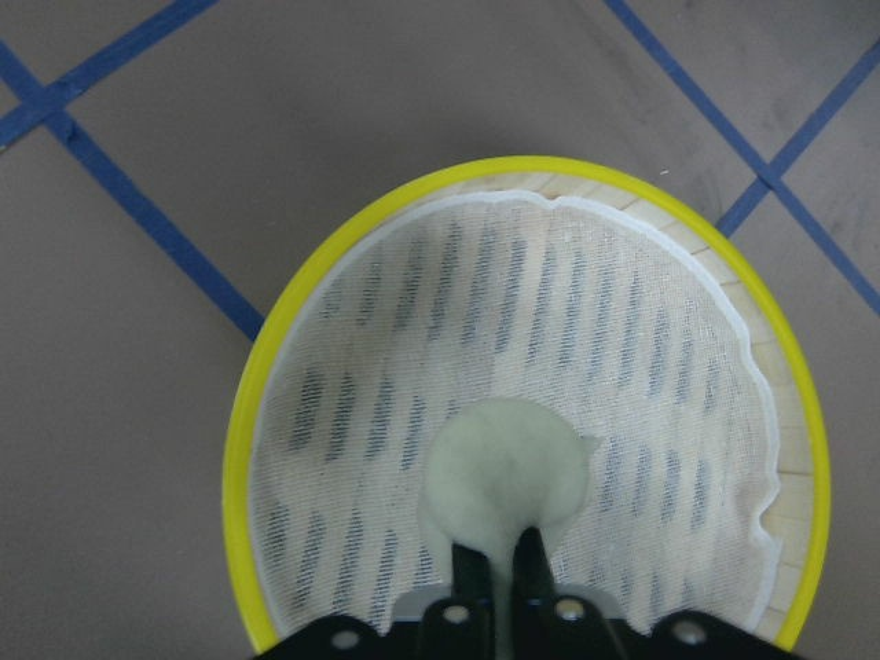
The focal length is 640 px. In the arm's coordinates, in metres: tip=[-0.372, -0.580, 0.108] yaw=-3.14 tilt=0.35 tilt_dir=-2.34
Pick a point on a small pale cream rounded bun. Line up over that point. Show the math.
Small pale cream rounded bun: pixel (506, 473)
Spot straight below the gripper: (426, 518)
Offset right in the picture ≈ 0.000 m
Offset up in the picture ≈ 0.022 m
Picture right, in the arm's axes = (cos(yaw), sin(yaw)) = (cos(-3.14), sin(-3.14)) = (-1.000, -0.002)
Picture up, in the arm's axes = (-sin(yaw), cos(yaw)) = (0.002, -1.000)
Move = offset right × picture right + offset up × picture up = 0.000 × (-1.000, -0.002) + 0.022 × (0.002, -1.000) = (0.000, -0.022) m
Target = tip + move = (-0.372, -0.580) + (0.000, -0.022) = (-0.372, -0.602) m
Length of the move = √(0.000² + (-0.022)²) = 0.022 m
Lined up already (within 0.02 m)? 0.022 ≥ 0.02, so no
